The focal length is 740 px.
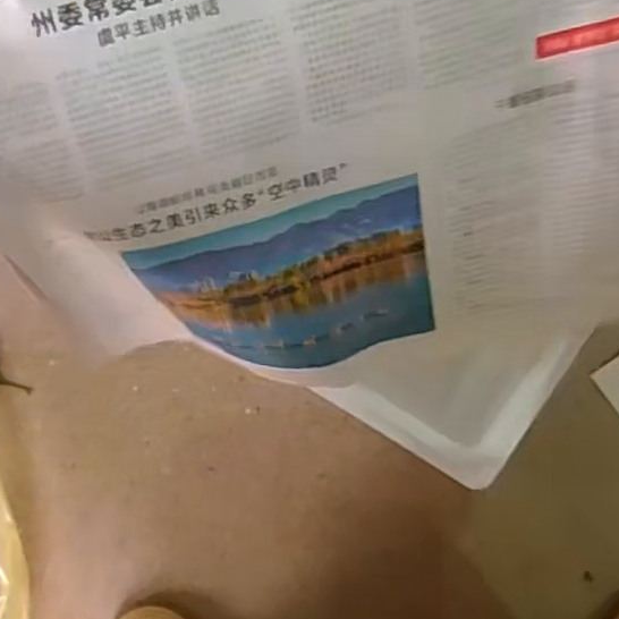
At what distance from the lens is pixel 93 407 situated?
632 mm

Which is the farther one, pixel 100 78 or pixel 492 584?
pixel 492 584

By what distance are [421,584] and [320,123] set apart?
0.43 metres

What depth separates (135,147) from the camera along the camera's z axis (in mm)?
361

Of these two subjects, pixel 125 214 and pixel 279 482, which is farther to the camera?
pixel 279 482

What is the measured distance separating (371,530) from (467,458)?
0.585 feet

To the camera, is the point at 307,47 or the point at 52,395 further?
the point at 52,395

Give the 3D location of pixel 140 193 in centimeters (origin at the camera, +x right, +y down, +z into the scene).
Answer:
(-8.7, -5.8, 37.0)

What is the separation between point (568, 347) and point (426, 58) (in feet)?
0.69

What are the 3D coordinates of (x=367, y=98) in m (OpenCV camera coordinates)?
(0.027, -0.104, 0.374)

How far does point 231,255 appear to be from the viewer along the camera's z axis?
0.40 m

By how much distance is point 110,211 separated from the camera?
374 mm

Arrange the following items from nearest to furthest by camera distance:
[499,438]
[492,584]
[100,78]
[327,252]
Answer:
1. [100,78]
2. [327,252]
3. [499,438]
4. [492,584]

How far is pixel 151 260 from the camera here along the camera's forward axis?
393 millimetres

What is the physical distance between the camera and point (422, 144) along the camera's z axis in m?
0.39

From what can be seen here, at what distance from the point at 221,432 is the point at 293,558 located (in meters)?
0.13

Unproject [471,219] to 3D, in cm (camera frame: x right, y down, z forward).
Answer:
(8.7, -4.9, 42.1)

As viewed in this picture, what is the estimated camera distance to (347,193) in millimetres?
396

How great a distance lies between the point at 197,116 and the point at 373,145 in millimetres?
91

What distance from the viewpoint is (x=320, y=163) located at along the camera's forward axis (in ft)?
1.26

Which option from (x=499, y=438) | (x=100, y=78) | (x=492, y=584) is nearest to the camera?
(x=100, y=78)

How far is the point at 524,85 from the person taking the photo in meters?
0.40

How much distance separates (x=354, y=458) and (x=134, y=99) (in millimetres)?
378
